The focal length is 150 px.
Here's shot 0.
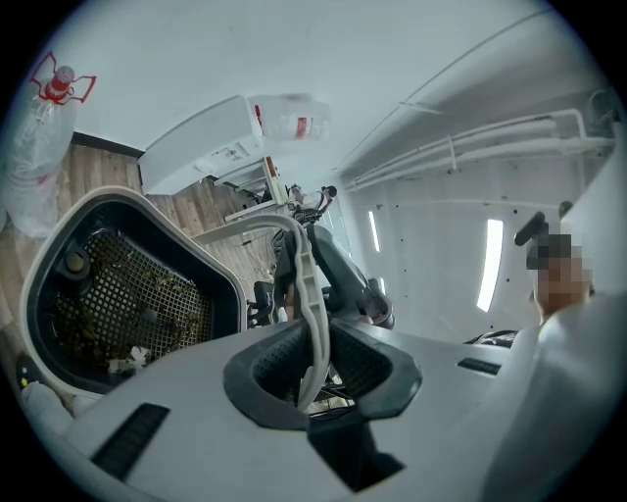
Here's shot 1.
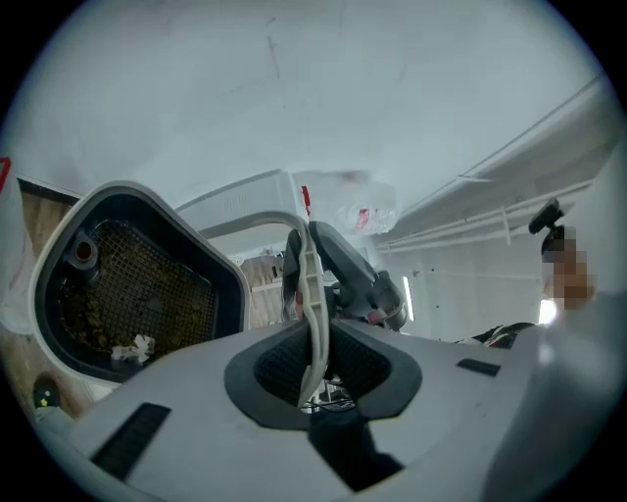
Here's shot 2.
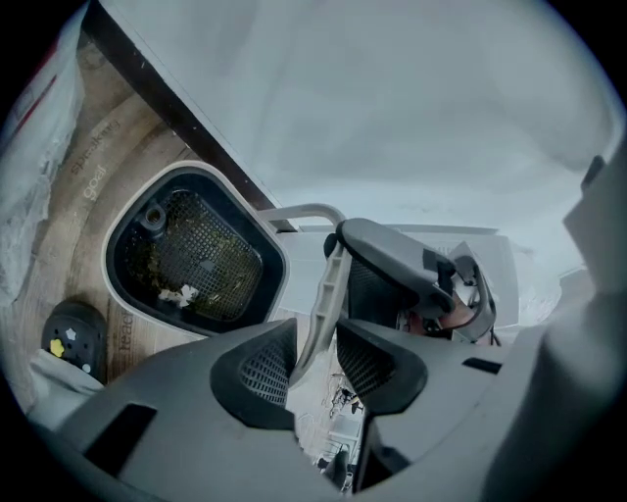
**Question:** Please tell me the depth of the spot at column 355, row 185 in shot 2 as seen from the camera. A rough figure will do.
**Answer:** 30 cm

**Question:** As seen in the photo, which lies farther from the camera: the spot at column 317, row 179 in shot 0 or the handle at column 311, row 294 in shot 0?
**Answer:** The spot at column 317, row 179 in shot 0

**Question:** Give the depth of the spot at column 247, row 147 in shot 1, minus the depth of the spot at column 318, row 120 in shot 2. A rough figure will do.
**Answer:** 18 cm

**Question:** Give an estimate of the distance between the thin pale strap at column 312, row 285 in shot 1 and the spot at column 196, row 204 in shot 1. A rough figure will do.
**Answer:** 72 cm

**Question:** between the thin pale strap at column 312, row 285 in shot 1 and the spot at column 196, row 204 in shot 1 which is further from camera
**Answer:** The spot at column 196, row 204 in shot 1

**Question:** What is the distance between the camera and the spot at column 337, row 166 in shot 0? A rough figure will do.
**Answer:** 277 cm

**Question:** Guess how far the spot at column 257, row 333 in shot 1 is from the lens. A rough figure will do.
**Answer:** 8 cm

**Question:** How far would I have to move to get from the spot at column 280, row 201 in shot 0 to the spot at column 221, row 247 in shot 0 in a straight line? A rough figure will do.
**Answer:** 91 cm

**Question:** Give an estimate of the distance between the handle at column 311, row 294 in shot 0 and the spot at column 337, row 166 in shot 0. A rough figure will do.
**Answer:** 322 cm

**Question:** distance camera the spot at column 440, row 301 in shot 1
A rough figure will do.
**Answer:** 255 cm

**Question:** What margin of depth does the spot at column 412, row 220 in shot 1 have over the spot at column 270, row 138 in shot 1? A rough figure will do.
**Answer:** 198 cm

